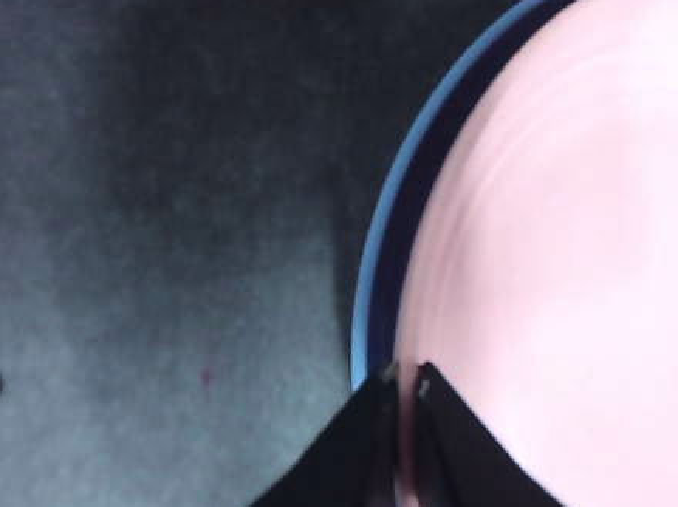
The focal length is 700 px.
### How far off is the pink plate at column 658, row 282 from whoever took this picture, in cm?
18.6 cm.

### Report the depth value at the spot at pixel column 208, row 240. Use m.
0.170 m.

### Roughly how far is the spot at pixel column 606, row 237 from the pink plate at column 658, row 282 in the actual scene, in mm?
23 mm.

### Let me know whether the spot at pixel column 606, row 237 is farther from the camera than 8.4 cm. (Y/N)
Y.

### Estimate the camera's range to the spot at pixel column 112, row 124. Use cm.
16.3 cm.

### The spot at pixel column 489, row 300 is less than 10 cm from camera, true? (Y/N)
N.

